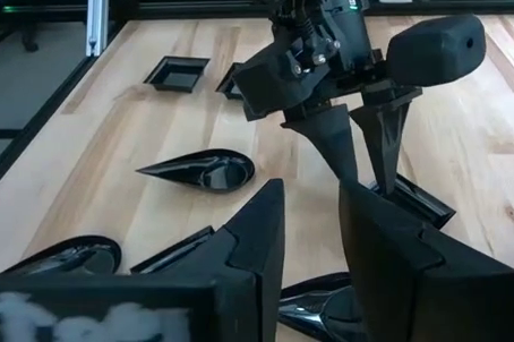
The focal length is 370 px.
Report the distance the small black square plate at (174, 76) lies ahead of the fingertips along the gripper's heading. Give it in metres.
0.350 m.
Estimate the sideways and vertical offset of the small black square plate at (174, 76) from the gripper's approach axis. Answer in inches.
5.7 in to the left, 1.4 in down.
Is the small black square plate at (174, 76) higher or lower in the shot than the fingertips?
Higher.
